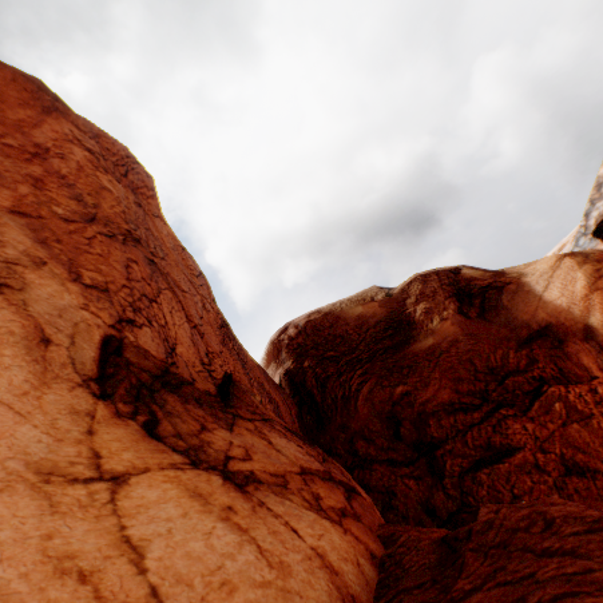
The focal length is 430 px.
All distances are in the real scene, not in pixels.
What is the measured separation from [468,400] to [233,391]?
9310 millimetres

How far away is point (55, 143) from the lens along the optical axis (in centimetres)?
967

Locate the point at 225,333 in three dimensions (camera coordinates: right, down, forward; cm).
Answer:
(-242, 108, 1338)

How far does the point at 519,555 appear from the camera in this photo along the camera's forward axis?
3506mm

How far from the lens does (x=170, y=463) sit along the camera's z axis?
5.28 meters

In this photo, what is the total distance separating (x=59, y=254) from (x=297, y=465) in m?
5.36

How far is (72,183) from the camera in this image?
9294 mm

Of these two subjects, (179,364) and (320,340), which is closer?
(179,364)

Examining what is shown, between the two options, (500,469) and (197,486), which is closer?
(197,486)

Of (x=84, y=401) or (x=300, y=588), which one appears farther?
(x=84, y=401)

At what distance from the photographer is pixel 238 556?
4.33 m

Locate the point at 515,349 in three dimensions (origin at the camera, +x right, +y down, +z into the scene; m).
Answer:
(7.62, 1.82, 15.48)

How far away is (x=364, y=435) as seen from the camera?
15.9m

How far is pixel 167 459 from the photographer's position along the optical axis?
5341 mm

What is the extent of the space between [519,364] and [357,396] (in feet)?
19.1

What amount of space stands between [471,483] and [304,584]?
11615 mm

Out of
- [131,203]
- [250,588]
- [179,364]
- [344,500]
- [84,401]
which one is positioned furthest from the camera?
[131,203]

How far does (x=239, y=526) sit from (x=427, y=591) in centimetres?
218

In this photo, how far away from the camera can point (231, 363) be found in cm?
1138

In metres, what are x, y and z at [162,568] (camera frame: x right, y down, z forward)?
(-1.35, 2.59, 3.81)

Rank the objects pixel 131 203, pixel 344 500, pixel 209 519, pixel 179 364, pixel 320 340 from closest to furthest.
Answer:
pixel 209 519
pixel 344 500
pixel 179 364
pixel 131 203
pixel 320 340

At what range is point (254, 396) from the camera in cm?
1043

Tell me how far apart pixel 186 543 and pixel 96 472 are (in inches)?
51.8
